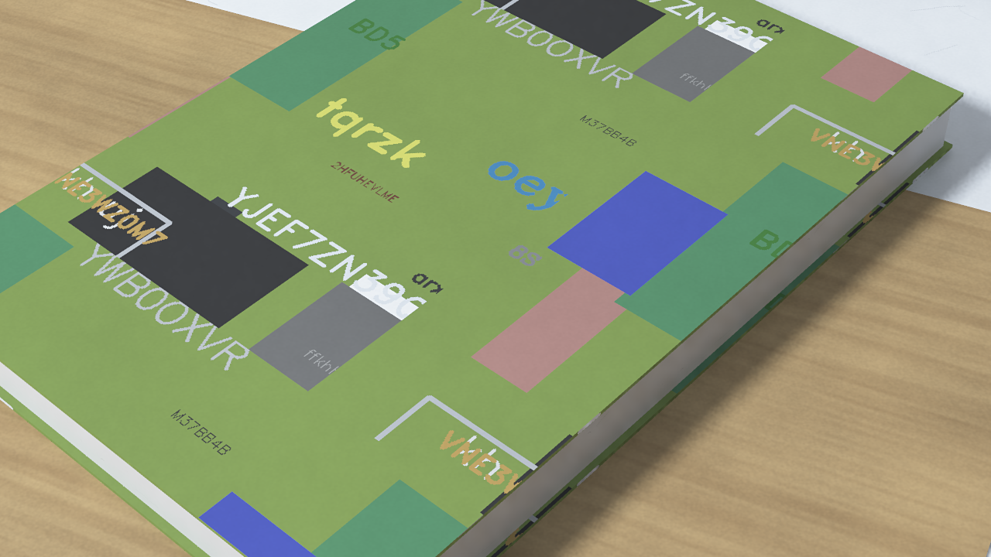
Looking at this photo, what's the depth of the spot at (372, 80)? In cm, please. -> 40.4 centimeters
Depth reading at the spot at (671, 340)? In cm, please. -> 33.7 centimeters
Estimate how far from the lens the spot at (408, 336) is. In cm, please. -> 33.9 centimeters
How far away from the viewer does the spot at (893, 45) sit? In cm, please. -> 43.8 centimeters
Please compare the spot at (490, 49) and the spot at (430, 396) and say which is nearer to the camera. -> the spot at (430, 396)
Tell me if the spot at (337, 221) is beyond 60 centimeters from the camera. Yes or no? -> no
